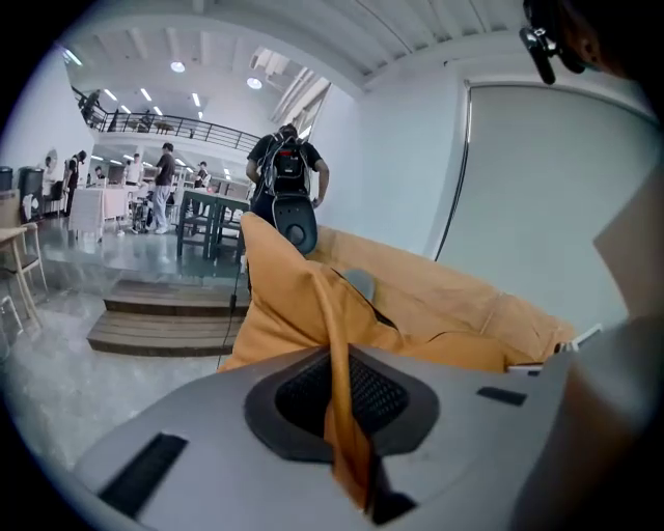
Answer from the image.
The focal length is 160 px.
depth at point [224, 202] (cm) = 153.0
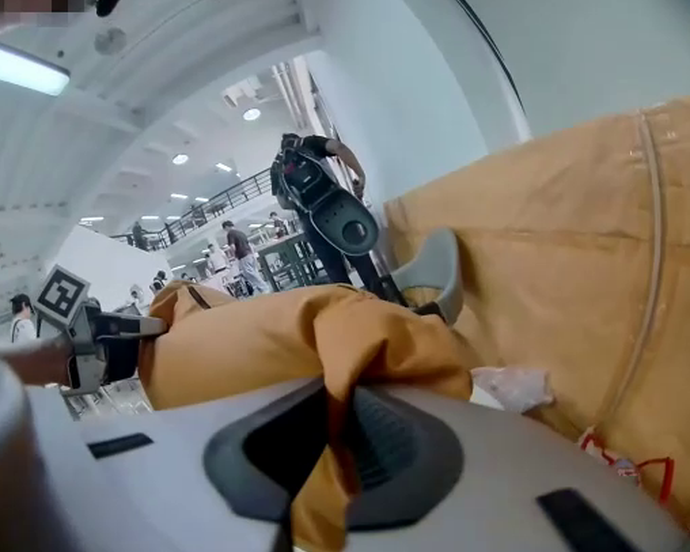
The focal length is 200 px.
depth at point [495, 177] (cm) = 48.9
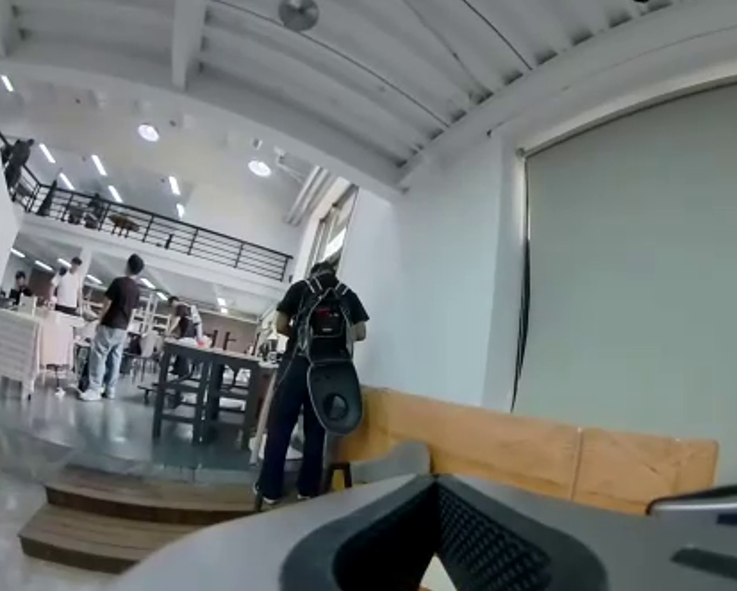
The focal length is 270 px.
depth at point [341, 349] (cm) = 162.0
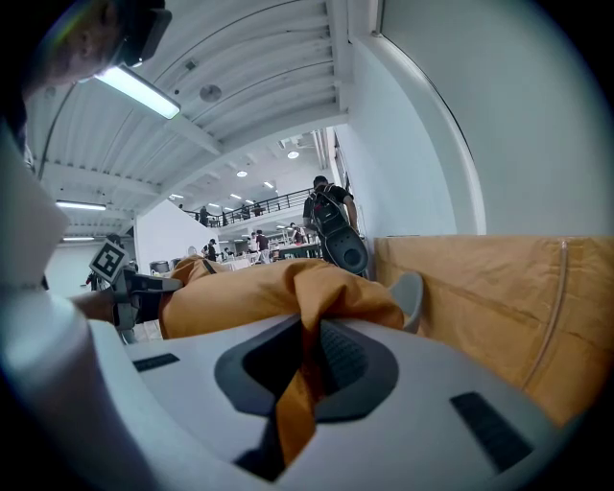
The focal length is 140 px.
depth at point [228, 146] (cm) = 178.9
